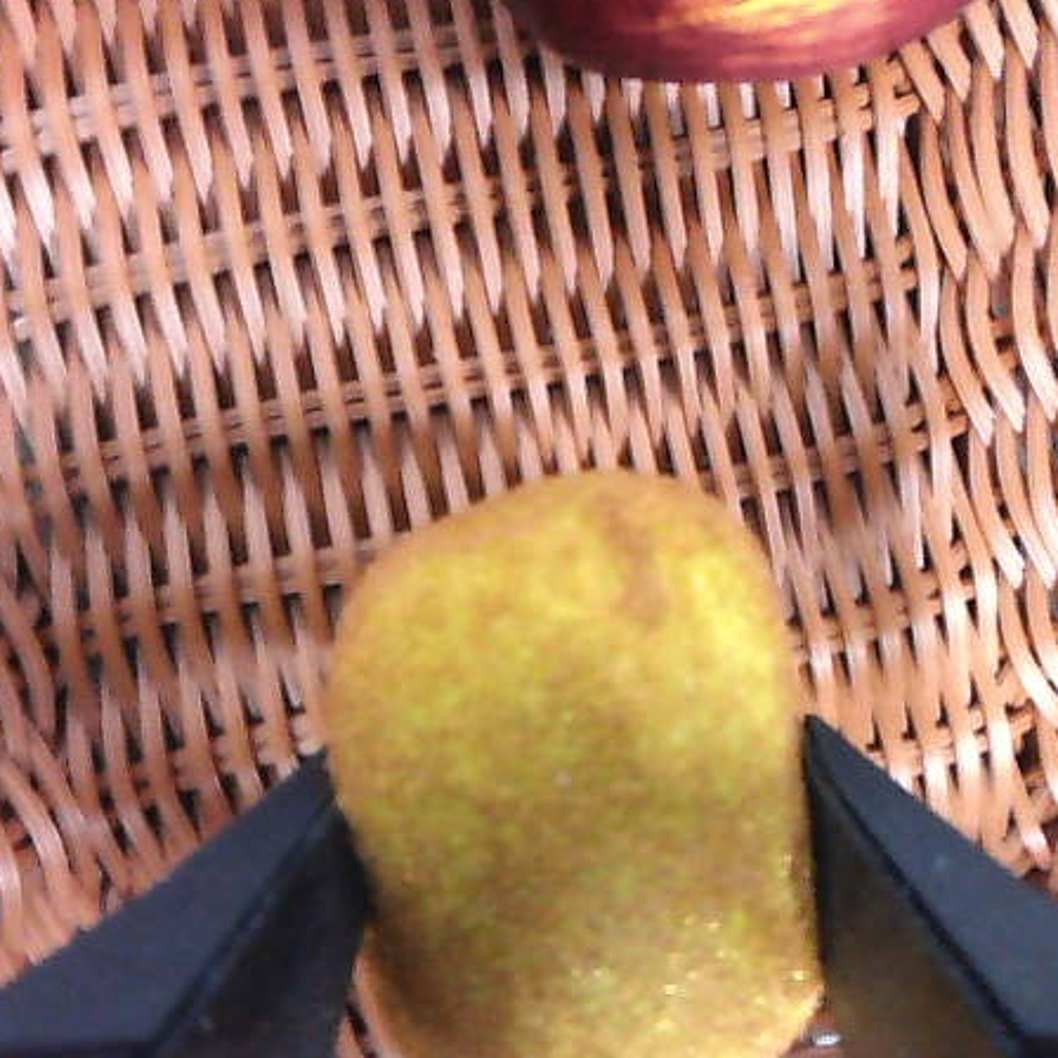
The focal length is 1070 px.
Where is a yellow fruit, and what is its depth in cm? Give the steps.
Position in the image: (563, 700)
Edges: (338, 789), (798, 758)
Size in the image = √((798 - 338)² + (789 - 758)²) = 461 px
Real size ≈ 4.4 cm
Distance = focal length · real size / size in the image = 1070 · 4.4 / 461 = 10.2 cm
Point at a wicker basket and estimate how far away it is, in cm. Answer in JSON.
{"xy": [232, 258], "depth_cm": 14.2}
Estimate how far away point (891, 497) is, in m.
0.153
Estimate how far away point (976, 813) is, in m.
0.155
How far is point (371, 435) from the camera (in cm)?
14.7
